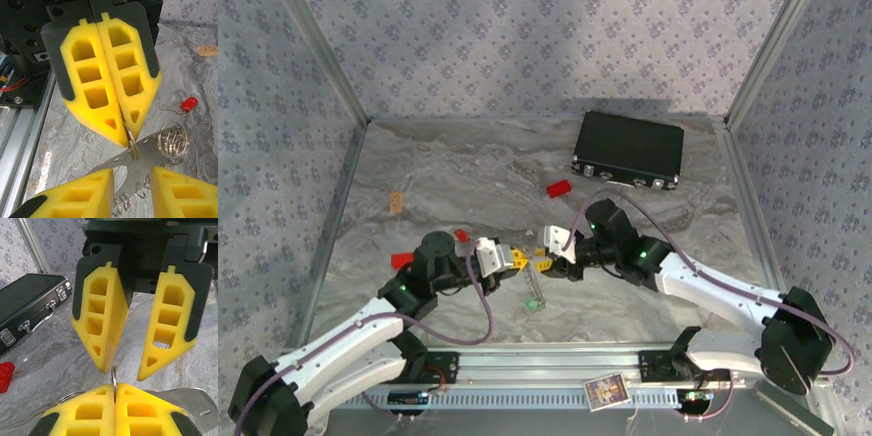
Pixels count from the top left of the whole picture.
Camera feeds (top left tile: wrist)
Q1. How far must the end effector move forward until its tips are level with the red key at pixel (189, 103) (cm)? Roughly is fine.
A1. 27 centimeters.

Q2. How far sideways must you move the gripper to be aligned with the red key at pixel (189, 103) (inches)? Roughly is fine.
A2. Right 5 inches.

